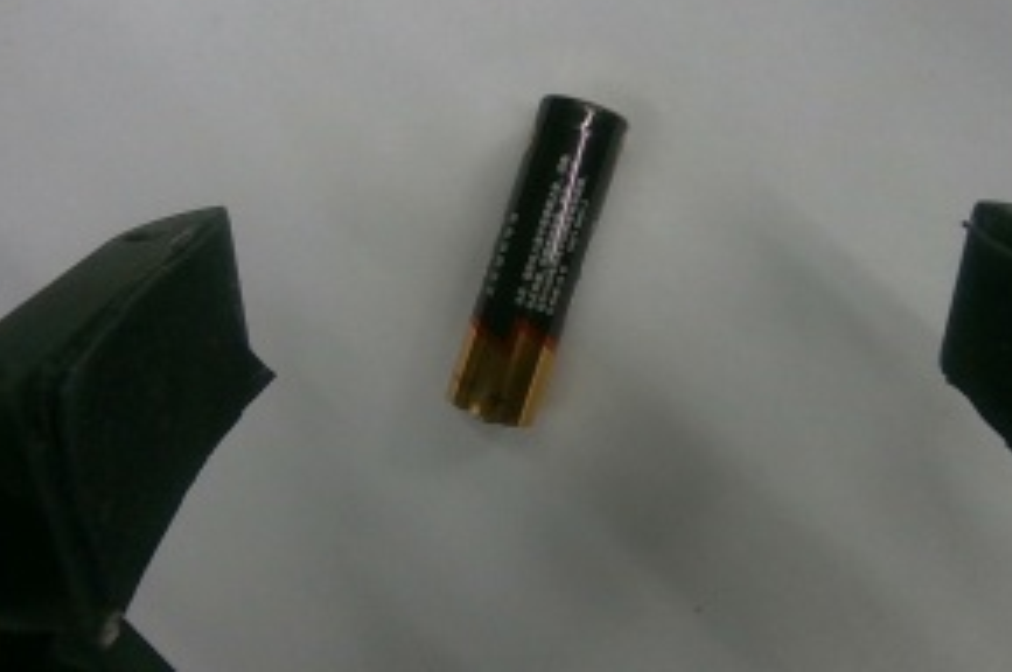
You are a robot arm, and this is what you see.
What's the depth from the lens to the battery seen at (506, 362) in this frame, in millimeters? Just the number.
115
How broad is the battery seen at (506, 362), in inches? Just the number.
0.5
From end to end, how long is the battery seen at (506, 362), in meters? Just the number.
0.049
